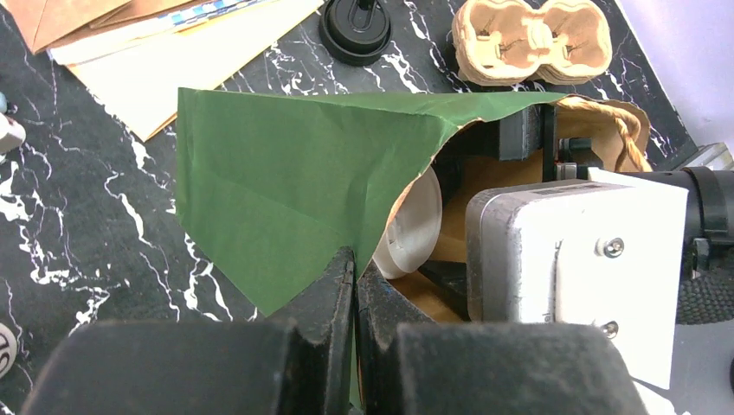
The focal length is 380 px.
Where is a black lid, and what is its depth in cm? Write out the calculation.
Location: (355, 29)
Opposite edges: (319, 32), (390, 32)
Span in pixels = 390 − 319 = 71 px
Real span ≈ 8.5 cm
Depth = focal length × real span ÷ span in pixels = 380 × 8.5 ÷ 71 = 45.5 cm
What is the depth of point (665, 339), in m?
0.090
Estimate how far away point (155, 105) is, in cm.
39.6
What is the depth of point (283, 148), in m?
0.164
